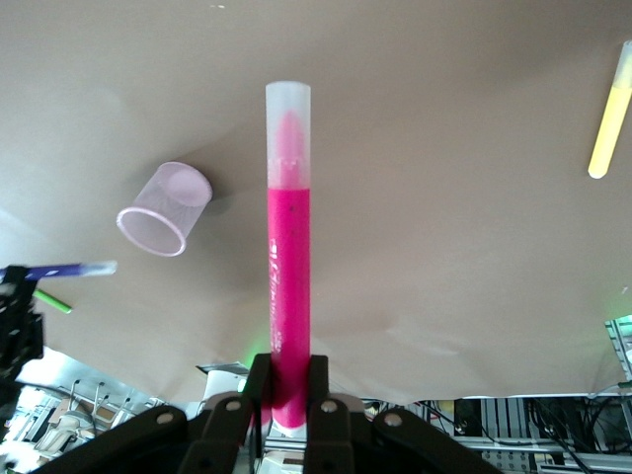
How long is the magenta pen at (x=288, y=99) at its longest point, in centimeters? roughly 13.0 cm
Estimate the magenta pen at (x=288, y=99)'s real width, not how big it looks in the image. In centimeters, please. roughly 1.5 cm
